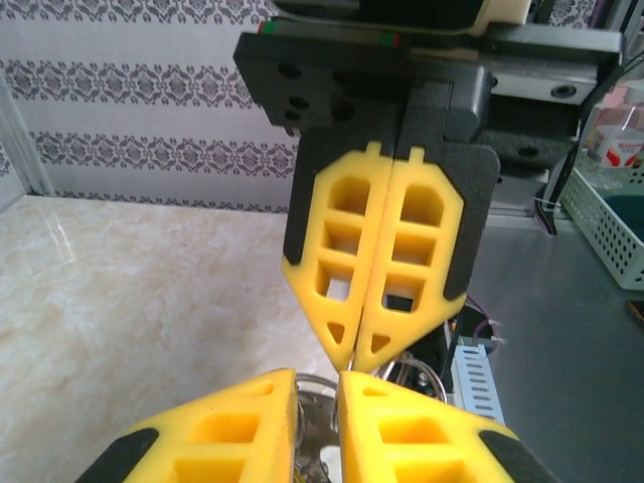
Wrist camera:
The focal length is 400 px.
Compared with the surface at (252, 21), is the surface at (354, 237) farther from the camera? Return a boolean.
False
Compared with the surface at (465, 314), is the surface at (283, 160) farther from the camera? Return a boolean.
True
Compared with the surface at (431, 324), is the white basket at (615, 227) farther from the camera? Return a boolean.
True
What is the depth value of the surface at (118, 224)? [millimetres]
705 mm.
